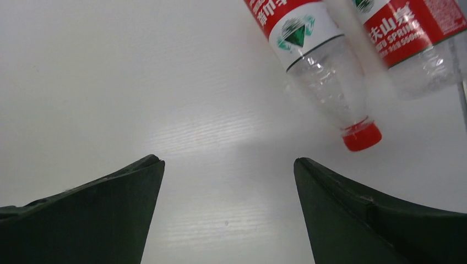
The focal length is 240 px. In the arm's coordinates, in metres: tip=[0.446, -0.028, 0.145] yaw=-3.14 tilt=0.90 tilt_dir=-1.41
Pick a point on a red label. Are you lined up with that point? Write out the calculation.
Red label: pixel (412, 23)
Going straight down, the gripper lands at: (250, 148)
Error right in the picture ≈ 0.139 m
Error up in the picture ≈ 0.109 m
Picture right, in the arm's axes = (cos(yaw), sin(yaw)) = (cos(-3.14), sin(-3.14)) = (-1.000, -0.002)
Picture up, in the arm's axes = (-sin(yaw), cos(yaw)) = (0.002, -1.000)
Move = error right × picture right + error up × picture up = 0.139 × (-1.000, -0.002) + 0.109 × (0.002, -1.000) = (-0.139, -0.109) m
New position = tip + move = (0.446, -0.028) + (-0.139, -0.109) = (0.307, -0.137) m
Length of the move = √((-0.139)² + (-0.109)²) = 0.177 m
Lined up (within 0.02 m)? 0.177 ≥ 0.02, so no
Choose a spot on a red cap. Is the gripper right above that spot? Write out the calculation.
Red cap: pixel (359, 140)
Going straight down, the gripper lands at: (250, 148)
Error right in the picture ≈ 0.106 m
Error up in the picture ≈ 0.011 m
Picture right, in the arm's axes = (cos(yaw), sin(yaw)) = (cos(-3.14), sin(-3.14)) = (-1.000, -0.002)
Picture up, in the arm's axes = (-sin(yaw), cos(yaw)) = (0.002, -1.000)
Move = error right × picture right + error up × picture up = 0.106 × (-1.000, -0.002) + 0.011 × (0.002, -1.000) = (-0.106, -0.011) m
New position = tip + move = (0.446, -0.028) + (-0.106, -0.011) = (0.340, -0.039) m
Length of the move = √((-0.106)² + (-0.011)²) = 0.107 m
Lined up (within 0.02 m)? 0.107 ≥ 0.02, so no
